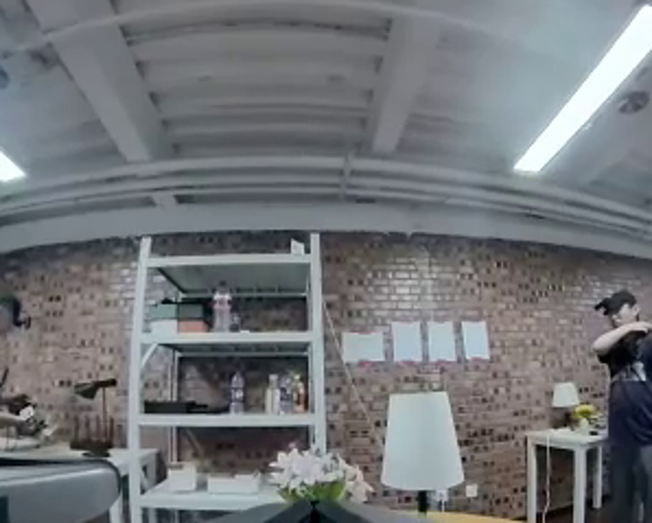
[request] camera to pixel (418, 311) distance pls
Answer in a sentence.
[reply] Relative to the camera, pixel (418, 311) sits at a depth of 233.1cm.
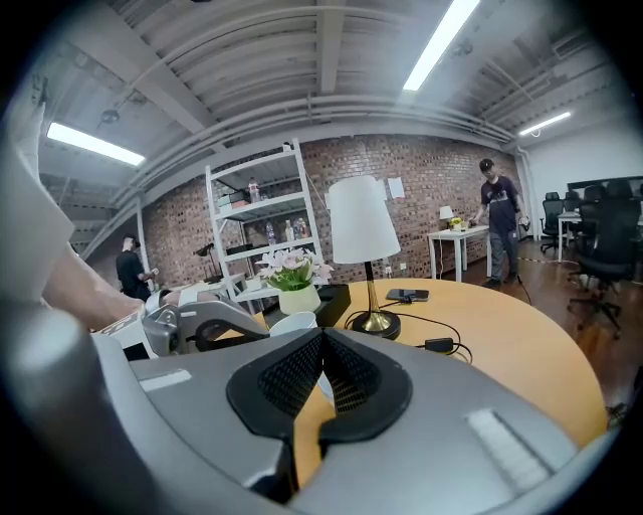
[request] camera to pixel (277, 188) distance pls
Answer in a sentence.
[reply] Relative to the camera, pixel (277, 188) sits at a depth of 183.8cm.
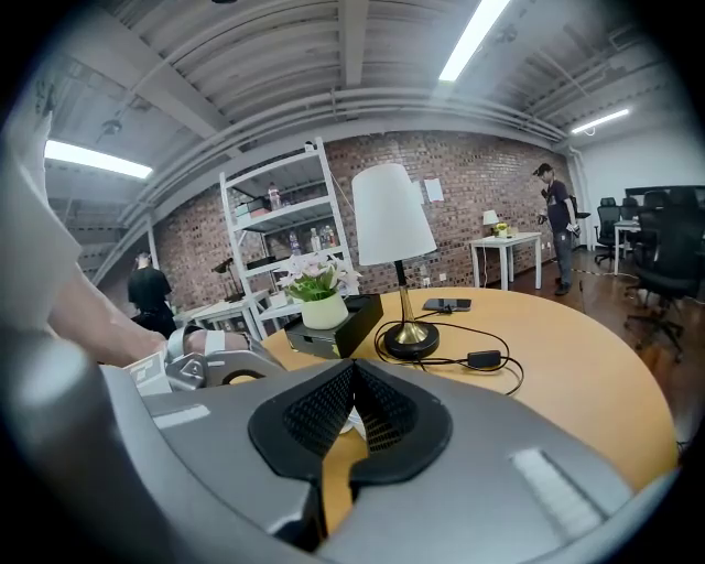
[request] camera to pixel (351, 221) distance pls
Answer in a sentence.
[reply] Relative to the camera, pixel (351, 221) sits at a depth of 184.8cm.
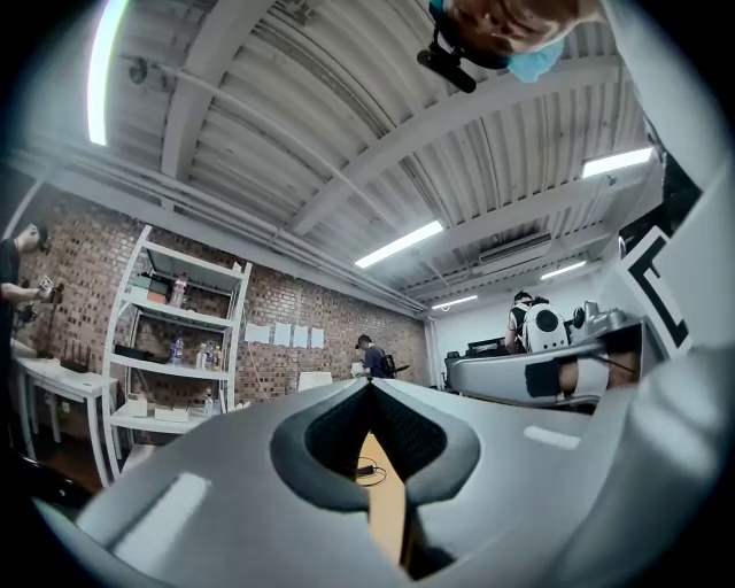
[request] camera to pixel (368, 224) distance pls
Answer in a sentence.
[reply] Relative to the camera, pixel (368, 224) sits at a depth of 237.0cm.
